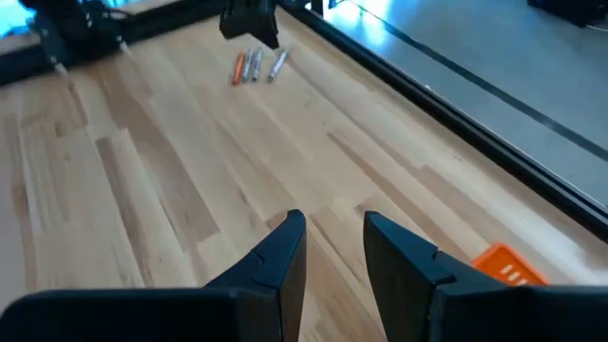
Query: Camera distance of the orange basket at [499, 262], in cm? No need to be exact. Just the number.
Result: 26
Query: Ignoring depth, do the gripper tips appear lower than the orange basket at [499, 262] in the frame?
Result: no
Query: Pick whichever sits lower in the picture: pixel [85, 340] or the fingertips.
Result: pixel [85, 340]
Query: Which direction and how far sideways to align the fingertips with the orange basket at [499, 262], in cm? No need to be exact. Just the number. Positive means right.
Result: 15
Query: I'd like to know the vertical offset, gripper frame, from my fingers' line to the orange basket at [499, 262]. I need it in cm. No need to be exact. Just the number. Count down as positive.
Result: 11
